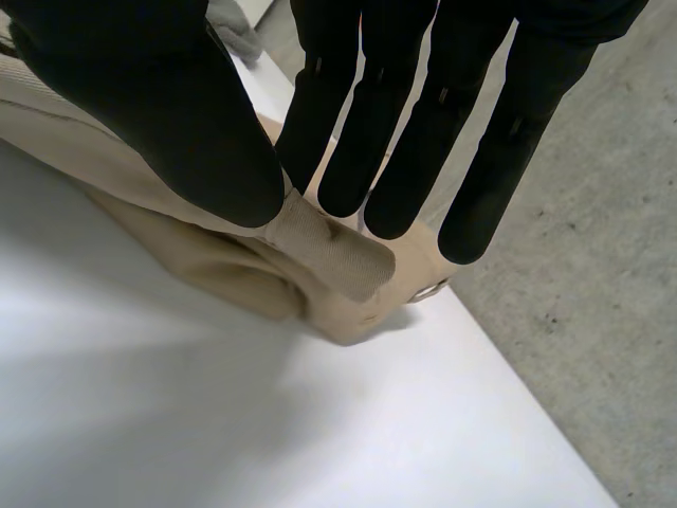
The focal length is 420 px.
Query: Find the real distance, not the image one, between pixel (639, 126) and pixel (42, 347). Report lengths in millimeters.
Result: About 591 mm, straight-line.
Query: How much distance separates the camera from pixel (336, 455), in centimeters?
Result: Depth: 20 cm.
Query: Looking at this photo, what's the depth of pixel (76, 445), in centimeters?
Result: 13 cm or so.
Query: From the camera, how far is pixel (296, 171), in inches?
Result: 6 in or so.
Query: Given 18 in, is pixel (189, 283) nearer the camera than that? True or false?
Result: True
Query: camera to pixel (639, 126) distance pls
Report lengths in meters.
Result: Looks like 0.48 m.
